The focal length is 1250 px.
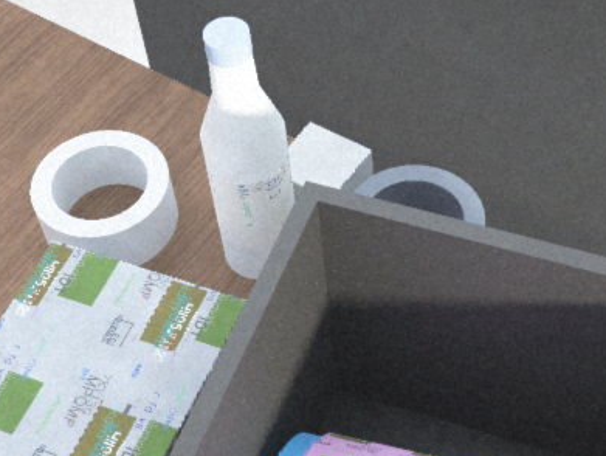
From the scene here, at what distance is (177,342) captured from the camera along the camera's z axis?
0.87 m

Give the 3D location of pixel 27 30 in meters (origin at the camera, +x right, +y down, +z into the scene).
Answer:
(-0.253, -0.181, 1.168)

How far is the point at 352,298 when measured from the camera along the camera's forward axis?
2.636 feet

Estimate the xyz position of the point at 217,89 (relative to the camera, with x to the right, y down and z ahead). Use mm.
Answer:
(-56, -92, 835)

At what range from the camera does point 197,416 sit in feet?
2.14

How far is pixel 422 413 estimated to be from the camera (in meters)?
0.89

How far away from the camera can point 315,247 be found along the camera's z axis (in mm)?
756

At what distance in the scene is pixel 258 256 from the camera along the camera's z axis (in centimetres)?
95.1

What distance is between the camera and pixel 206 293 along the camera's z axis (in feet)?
2.94

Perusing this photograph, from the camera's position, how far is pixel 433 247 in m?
0.73

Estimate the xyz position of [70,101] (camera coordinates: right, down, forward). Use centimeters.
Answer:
(-20.3, -11.0, 110.8)

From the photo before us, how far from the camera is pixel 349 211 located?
0.73 metres
